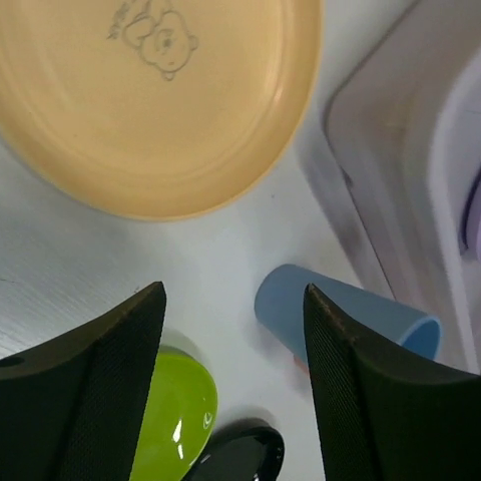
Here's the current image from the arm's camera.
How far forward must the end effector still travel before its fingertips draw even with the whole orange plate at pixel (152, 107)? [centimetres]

around 11.7 centimetres

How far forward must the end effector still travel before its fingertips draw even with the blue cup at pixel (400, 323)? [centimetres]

around 3.7 centimetres

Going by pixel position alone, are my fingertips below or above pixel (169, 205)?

below

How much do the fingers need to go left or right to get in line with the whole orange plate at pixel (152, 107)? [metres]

left: 0.048 metres

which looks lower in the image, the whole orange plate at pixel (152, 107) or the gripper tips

the gripper tips

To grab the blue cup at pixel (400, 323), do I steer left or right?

right

